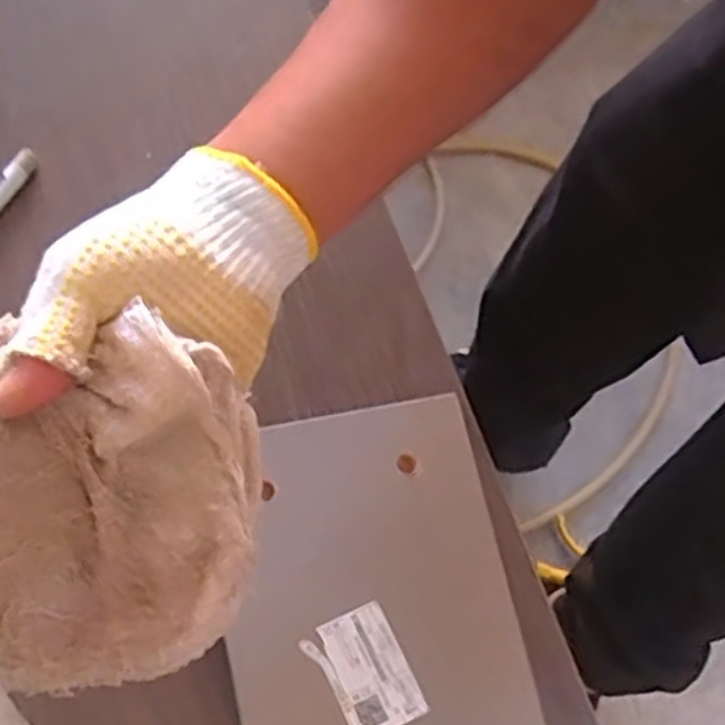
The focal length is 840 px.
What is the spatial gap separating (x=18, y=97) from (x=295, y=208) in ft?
0.863

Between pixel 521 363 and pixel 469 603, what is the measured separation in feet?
1.461

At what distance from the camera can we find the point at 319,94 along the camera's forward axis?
1.144 feet

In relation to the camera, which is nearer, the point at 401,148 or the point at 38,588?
the point at 38,588

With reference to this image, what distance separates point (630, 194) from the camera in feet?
2.251

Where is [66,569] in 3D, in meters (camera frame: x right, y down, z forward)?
(-0.113, 0.079, 0.299)

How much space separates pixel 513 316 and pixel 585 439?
0.428 m

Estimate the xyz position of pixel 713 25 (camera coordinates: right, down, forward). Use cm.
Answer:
(21.4, -20.9, 60.6)

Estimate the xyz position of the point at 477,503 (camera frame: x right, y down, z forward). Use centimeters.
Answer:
(5.7, 7.6, 45.4)

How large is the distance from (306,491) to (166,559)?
0.450 feet

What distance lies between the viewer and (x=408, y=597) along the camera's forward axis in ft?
1.422

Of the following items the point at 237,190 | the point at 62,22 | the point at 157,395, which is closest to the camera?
the point at 157,395

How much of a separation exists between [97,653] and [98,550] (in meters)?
0.049

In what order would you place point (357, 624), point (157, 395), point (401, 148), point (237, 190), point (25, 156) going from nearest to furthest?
point (157, 395), point (237, 190), point (401, 148), point (357, 624), point (25, 156)

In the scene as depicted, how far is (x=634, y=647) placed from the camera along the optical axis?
93.1 cm

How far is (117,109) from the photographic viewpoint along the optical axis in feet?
1.684

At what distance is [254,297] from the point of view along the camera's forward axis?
0.336 metres

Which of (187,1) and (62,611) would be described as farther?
(187,1)

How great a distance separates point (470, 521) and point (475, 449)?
0.126 ft

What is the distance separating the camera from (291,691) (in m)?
0.411

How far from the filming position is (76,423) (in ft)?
0.975

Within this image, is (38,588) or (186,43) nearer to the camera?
(38,588)

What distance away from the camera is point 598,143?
0.674m
